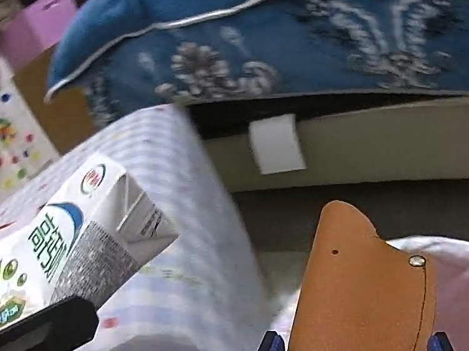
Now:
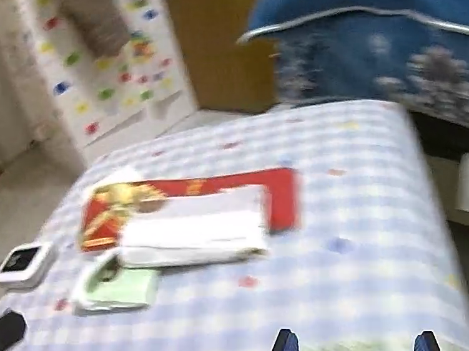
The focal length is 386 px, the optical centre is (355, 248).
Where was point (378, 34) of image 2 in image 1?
[142, 52]
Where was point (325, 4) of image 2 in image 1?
[95, 45]
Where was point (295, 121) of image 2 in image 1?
[84, 150]
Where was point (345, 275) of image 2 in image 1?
hidden
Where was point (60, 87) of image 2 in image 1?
out of view
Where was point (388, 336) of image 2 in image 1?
hidden
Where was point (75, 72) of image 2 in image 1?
out of view
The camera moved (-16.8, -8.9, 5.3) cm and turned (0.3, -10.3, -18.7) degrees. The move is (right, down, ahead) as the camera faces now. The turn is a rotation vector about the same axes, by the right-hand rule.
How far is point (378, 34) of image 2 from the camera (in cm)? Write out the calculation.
Match in image 1: (142, 52)
Lens distortion: too large to triangulate
Depth by eye ~ 49.5 cm
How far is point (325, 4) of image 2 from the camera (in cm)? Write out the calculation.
Match in image 1: (95, 45)
Lens distortion: too large to triangulate
Depth by eye ~ 47.0 cm
